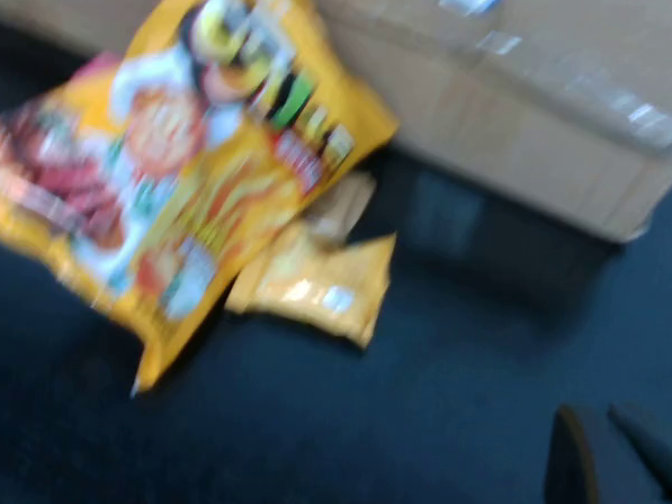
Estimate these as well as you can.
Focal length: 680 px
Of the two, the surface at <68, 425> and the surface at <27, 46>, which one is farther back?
I think the surface at <27, 46>.
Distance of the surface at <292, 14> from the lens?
Its depth is about 38.7 cm.
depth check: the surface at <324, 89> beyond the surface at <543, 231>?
Nope.
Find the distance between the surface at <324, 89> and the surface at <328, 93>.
Close to 0.3 cm.
